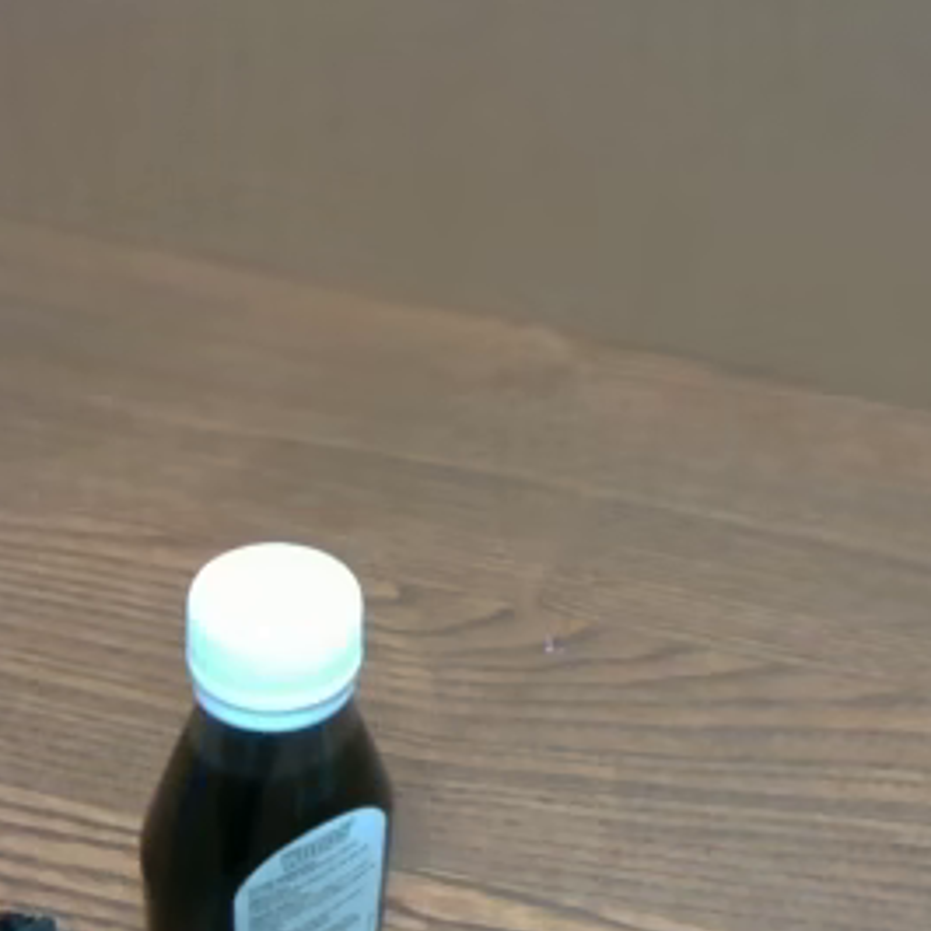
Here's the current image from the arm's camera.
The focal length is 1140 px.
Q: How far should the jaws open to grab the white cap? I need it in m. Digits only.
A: 0.028
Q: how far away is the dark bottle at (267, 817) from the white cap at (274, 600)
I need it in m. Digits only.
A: 0.040
